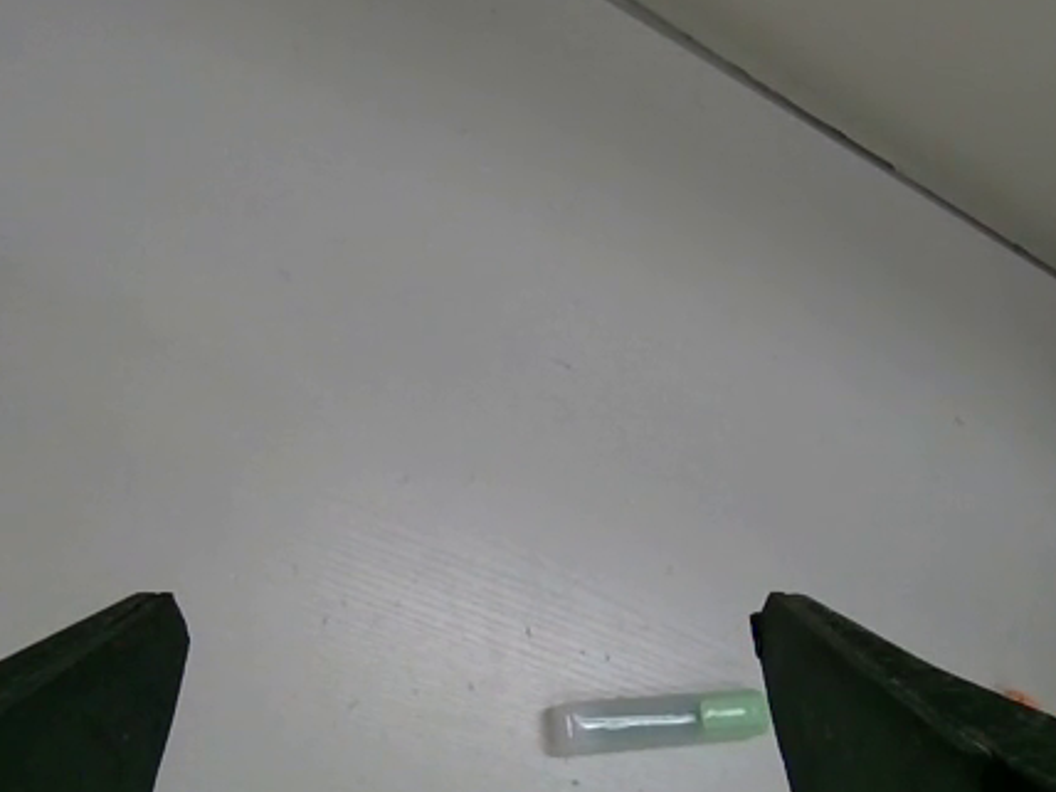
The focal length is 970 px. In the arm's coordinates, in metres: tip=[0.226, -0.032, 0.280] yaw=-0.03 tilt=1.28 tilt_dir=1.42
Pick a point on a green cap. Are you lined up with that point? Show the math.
Green cap: pixel (738, 714)
Spot straight below the gripper: (232, 776)
Error right in the picture ≈ 0.237 m
Error up in the picture ≈ 0.037 m
Picture right, in the arm's axes = (cos(yaw), sin(yaw)) = (cos(-0.03), sin(-0.03)) = (1.000, -0.030)
Picture up, in the arm's axes = (-sin(yaw), cos(yaw)) = (0.030, 1.000)
Move = error right × picture right + error up × picture up = 0.237 × (1.000, -0.030) + 0.037 × (0.030, 1.000) = (0.238, 0.030) m
New position = tip + move = (0.226, -0.032) + (0.238, 0.030) = (0.464, -0.002) m
Length of the move = √(0.238² + 0.030²) = 0.240 m
Lined up (within 0.02 m)? 0.240 ≥ 0.02, so no
